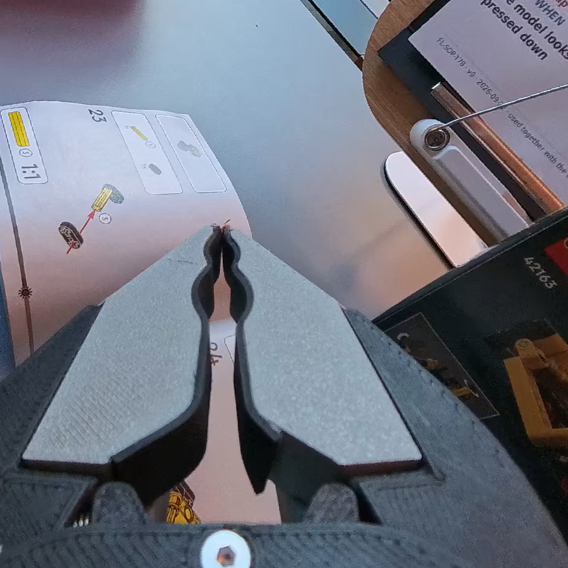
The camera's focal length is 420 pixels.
How much is the distance from the open instruction booklet at (69, 180) to point (528, 295)? Tell me briefly.
17.9 cm or so.
Work out whether point (465, 122) or the open instruction booklet at (69, 180) is the more distant one. Tell me briefly.
Point (465, 122), it's more distant.
Checking: how far is point (136, 119) from my camera right now? Tell me briefly.
That's 19.0 cm.
Please give distance of point (204, 287) from point (126, 430). Tell me briefly.
That's roughly 4.6 cm.
I want to know how far point (455, 188) is from the camera. Tell me briefly.
Close to 22.8 cm.
is point (204, 287) more distant from the lens than point (126, 430)
yes
Point (528, 295) — depth? Tell me briefly.
That's 17.2 cm.
